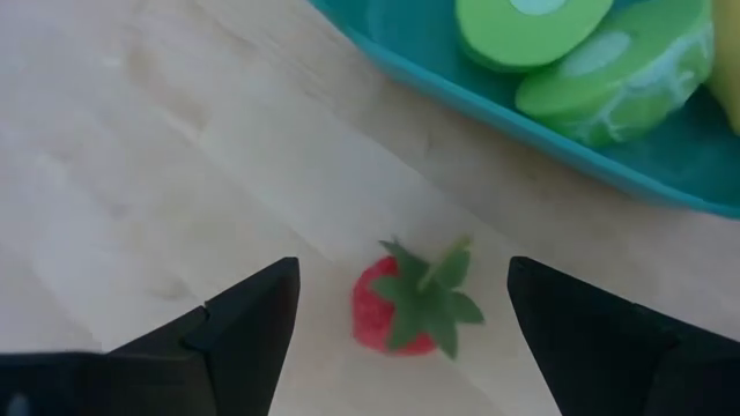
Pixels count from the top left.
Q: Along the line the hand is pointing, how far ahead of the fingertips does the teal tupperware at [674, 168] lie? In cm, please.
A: 1.7 cm
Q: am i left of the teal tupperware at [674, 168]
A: yes
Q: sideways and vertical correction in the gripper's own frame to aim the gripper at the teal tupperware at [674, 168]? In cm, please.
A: right 8.4 cm, up 2.9 cm
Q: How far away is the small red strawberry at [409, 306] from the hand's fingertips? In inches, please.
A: 0.4 in
